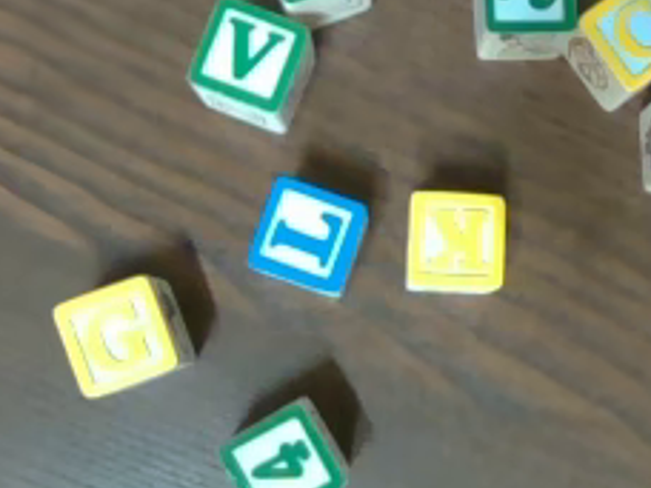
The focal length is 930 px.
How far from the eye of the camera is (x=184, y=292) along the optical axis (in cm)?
32.6

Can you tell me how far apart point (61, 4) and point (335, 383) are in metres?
0.159

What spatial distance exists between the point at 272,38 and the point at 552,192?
10.8 centimetres

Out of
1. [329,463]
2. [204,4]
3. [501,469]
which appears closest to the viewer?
[329,463]

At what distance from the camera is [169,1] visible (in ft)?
1.102

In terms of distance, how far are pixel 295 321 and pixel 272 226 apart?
42mm

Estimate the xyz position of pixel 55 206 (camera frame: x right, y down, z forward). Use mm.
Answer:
(-88, -12, 331)

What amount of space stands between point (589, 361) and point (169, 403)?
14.4 centimetres

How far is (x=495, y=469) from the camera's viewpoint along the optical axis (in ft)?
1.028

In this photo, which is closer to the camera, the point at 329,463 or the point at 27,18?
the point at 329,463

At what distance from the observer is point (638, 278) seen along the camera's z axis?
0.317 metres

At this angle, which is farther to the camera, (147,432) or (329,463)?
(147,432)

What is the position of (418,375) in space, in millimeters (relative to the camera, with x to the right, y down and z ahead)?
(32, 45, 318)

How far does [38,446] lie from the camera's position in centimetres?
32.3

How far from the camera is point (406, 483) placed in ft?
1.032

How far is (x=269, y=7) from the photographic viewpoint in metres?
0.334

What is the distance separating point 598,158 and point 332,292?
10.8cm

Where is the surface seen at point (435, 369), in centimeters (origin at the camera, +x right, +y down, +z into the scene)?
(3.8, 4.3, 31.8)

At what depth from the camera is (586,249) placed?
319 millimetres

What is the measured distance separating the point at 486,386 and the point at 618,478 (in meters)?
0.057

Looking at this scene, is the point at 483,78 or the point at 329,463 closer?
the point at 329,463

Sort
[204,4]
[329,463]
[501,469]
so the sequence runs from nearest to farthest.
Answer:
[329,463], [501,469], [204,4]

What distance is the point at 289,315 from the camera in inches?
12.70
